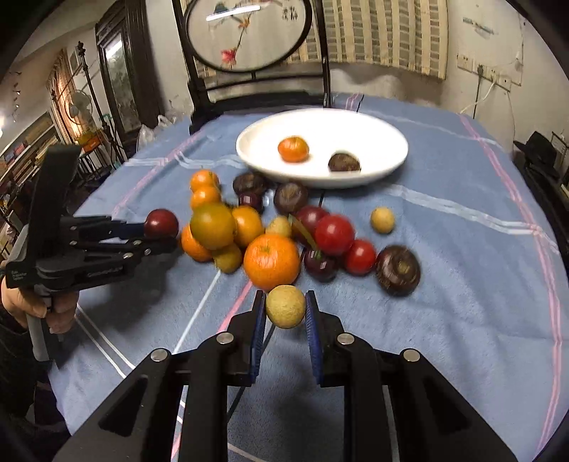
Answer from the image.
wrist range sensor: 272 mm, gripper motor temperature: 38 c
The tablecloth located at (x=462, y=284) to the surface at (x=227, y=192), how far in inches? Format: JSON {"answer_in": 11.4}
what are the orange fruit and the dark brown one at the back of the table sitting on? they're sitting on the white dish.
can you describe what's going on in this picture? a table covered in a blue cloth with pale and pinkish stripes has a pile of round fruit in orange, red, dark brown and yellowish green, with a white dish behind it. black gripper fingers reach in from the bottom, and on the left a hand is holding a black device next to a dark red round fruit. the background looks like a cluttered room with a patterned curtain and some dark furniture.
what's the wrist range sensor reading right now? the wrist range sensor reads 272 mm.
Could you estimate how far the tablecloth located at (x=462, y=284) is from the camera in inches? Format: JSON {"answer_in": 5.9}
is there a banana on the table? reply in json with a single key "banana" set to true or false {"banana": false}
